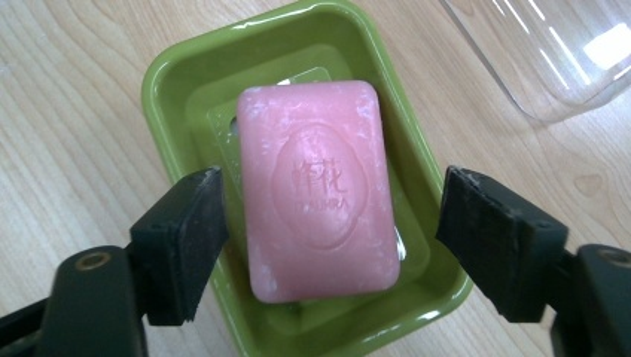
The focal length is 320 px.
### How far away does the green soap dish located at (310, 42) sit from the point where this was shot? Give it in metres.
The range from the camera to the green soap dish located at (310, 42) is 0.141 metres.

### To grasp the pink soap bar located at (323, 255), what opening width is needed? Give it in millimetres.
The pink soap bar located at (323, 255) measures 51 millimetres across.

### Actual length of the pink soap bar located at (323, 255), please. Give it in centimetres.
Lengthwise, the pink soap bar located at (323, 255) comes in at around 7.5 centimetres.

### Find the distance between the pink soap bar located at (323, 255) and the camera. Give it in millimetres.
Seen from the camera, the pink soap bar located at (323, 255) lies at a depth of 112 millimetres.

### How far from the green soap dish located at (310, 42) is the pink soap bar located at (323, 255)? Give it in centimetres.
The real-world distance between the pink soap bar located at (323, 255) and the green soap dish located at (310, 42) is approximately 9.1 centimetres.

